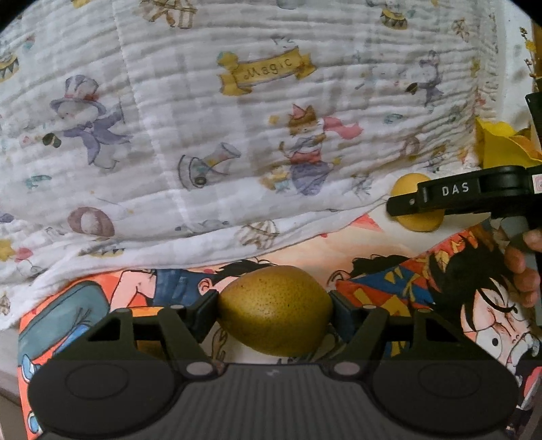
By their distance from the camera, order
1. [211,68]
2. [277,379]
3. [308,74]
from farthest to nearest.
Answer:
[308,74] > [211,68] > [277,379]

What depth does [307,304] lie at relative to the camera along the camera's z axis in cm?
12.0

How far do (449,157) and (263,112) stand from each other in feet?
0.981

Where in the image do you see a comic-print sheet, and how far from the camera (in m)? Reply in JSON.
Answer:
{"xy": [440, 281], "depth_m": 0.177}

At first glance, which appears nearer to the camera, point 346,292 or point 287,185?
point 346,292

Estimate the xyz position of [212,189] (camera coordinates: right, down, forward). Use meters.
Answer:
(-0.046, -0.034, 0.182)

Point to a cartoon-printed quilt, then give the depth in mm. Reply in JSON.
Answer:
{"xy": [203, 135], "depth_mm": 156}

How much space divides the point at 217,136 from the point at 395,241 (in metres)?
0.184

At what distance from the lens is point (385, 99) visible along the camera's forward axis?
190 millimetres

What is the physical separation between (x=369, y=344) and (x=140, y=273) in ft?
0.582

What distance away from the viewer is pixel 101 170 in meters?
0.142

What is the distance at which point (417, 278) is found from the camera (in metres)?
0.183

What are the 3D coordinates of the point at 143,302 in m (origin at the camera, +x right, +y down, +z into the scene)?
(-0.099, 0.051, 0.168)

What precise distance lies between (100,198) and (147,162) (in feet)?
0.156

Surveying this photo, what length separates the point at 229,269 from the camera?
0.201m

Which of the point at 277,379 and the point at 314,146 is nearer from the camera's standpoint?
the point at 277,379

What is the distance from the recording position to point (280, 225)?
0.694ft

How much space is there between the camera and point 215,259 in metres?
0.197

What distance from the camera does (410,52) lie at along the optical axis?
16.6 centimetres
